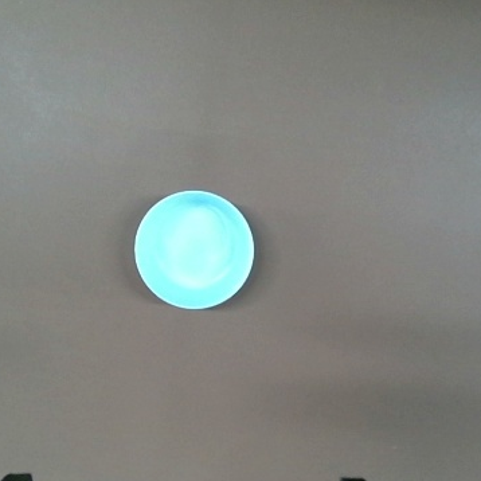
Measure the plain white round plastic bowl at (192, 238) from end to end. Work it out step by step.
Physical span: about 12.2 cm
Endpoints: (135, 249), (253, 249)
Span in pixels = 253 - 135 = 118 px
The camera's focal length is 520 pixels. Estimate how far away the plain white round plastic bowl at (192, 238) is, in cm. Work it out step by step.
Depth = focal length * physical span / span in pixels = 520 * 12.2 / 118 = 53.8 cm
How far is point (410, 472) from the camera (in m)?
0.620
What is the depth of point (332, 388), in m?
0.599
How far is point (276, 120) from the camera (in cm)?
53.7
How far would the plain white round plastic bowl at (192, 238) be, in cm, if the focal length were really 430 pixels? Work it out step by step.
Depth = focal length * physical span / span in pixels = 430 * 12.2 / 118 = 44.5 cm
